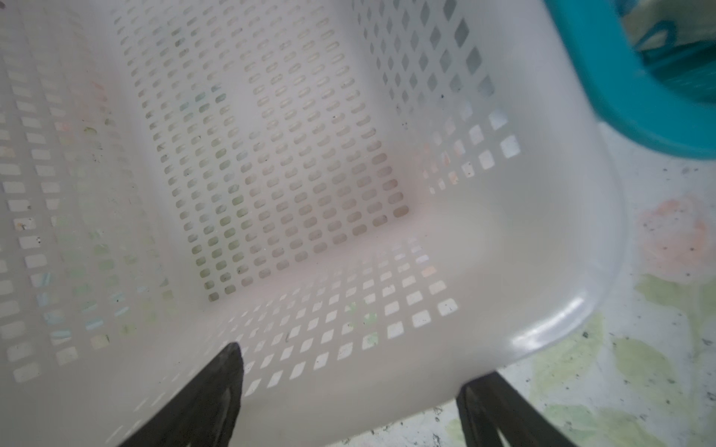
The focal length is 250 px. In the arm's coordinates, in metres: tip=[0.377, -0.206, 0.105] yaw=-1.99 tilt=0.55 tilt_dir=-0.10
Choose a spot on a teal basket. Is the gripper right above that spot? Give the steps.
Teal basket: pixel (632, 76)
Spot straight below the gripper: (370, 296)
Error right in the image: about 0.082 m
Error up in the image: about 0.085 m
Image right, in the arm's axes = (cos(yaw), sin(yaw)) = (cos(-1.99), sin(-1.99)) = (-0.407, -0.913)
Image up, in the arm's axes = (-sin(yaw), cos(yaw)) = (0.913, -0.407)
Move = error right * image right + error up * image up = 0.082 * (-0.407, -0.913) + 0.085 * (0.913, -0.407) = (0.044, -0.109) m
Target = tip + move = (0.377, -0.206) + (0.044, -0.109) = (0.421, -0.315) m
Length of the move = sqrt(0.044^2 + (-0.109)^2) = 0.118 m
Lined up (within 0.02 m)? 0.118 >= 0.02, so no
